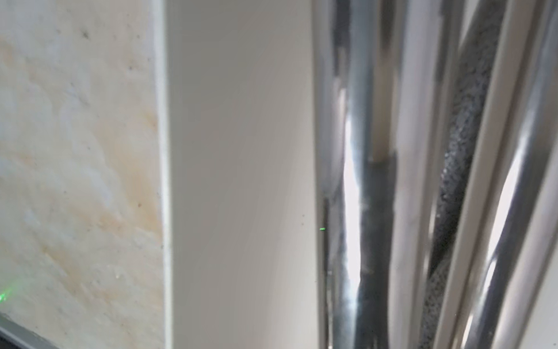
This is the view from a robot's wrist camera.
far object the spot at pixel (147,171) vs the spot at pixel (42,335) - the spot at pixel (42,335)
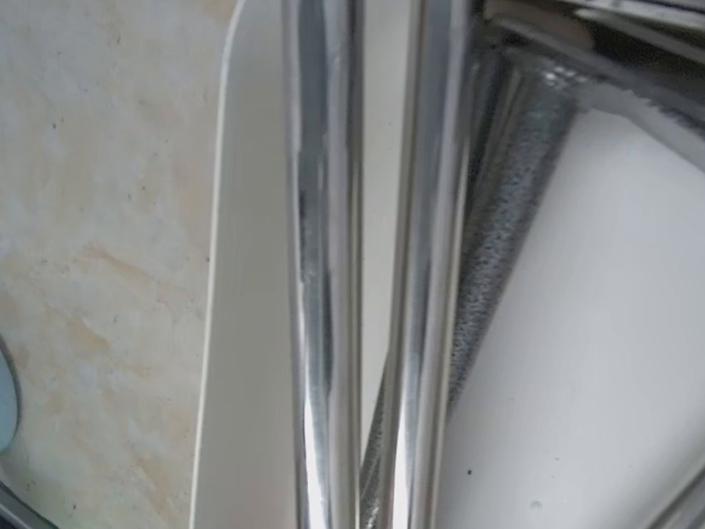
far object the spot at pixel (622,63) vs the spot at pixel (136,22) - the spot at pixel (136,22)
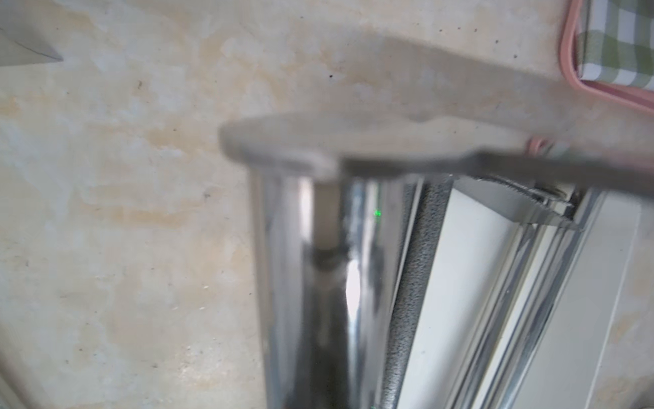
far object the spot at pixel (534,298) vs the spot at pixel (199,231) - the spot at pixel (534,298)
